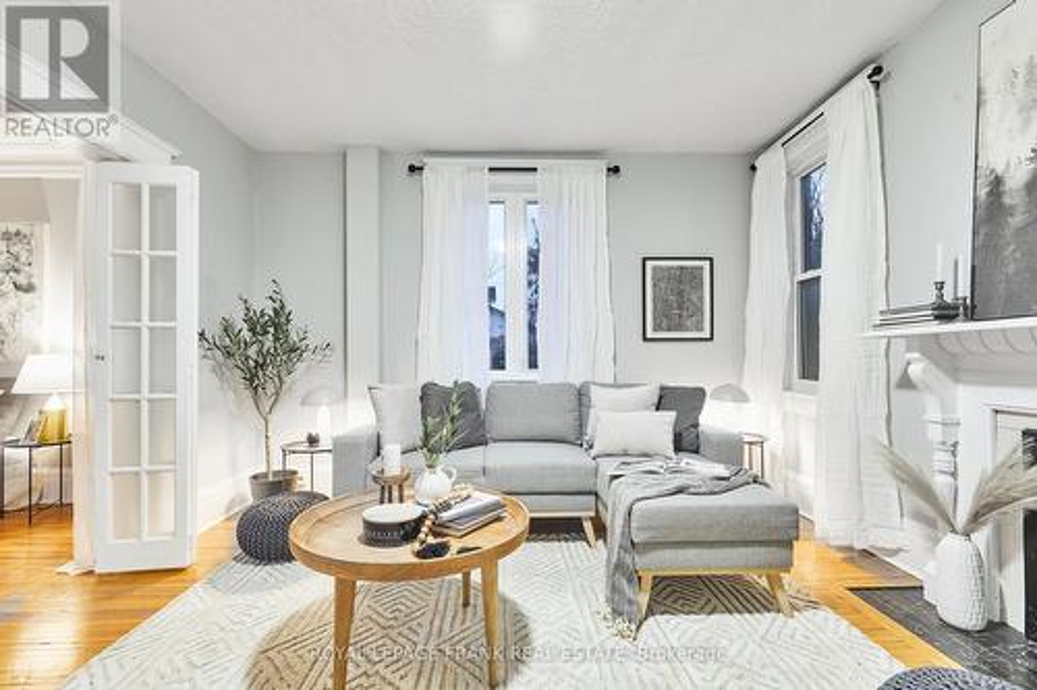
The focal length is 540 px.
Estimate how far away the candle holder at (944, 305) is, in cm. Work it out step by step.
Edge pixels: (942, 280), (942, 321)
Physical span ~ 17.4 cm
Span in pixels = 321 - 280 = 41 px
Depth = focal length * physical span / span in pixels = 540 * 17.4 / 41 = 229.2 cm
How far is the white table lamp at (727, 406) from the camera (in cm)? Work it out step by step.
Edge pixels: (735, 383), (735, 430)
Physical span ~ 33.6 cm
Span in pixels = 430 - 383 = 47 px
Depth = focal length * physical span / span in pixels = 540 * 33.6 / 47 = 386.0 cm
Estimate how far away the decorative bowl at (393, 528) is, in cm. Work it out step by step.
Edge pixels: (361, 521), (424, 521)
Physical span ~ 22.0 cm
Span in pixels = 424 - 361 = 63 px
Depth = focal length * physical span / span in pixels = 540 * 22.0 / 63 = 188.6 cm
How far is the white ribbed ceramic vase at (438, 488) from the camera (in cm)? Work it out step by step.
Edge pixels: (414, 486), (454, 486)
Physical span ~ 16.2 cm
Span in pixels = 454 - 414 = 40 px
Depth = focal length * physical span / span in pixels = 540 * 16.2 / 40 = 218.7 cm
